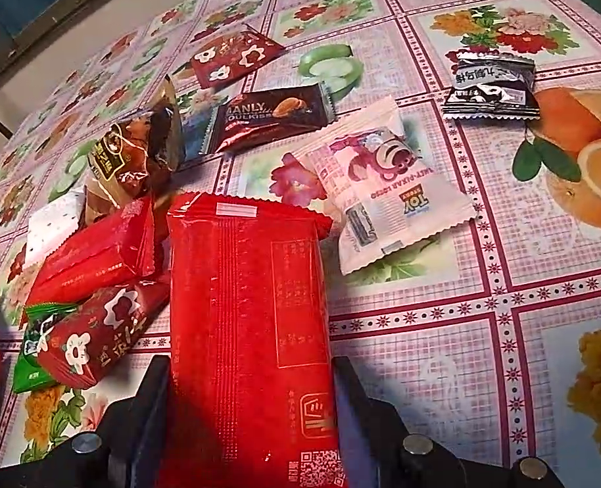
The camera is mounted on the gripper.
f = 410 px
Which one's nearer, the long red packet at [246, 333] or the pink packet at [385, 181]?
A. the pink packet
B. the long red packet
B
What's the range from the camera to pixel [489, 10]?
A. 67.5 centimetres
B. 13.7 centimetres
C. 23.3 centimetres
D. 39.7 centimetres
C
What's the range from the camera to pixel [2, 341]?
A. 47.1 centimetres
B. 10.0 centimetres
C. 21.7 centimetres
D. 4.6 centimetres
C
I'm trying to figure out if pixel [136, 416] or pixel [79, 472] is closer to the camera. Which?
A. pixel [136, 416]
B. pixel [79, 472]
B
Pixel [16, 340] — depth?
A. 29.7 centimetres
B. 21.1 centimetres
B
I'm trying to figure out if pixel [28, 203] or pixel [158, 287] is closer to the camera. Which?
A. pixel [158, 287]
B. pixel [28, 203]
A
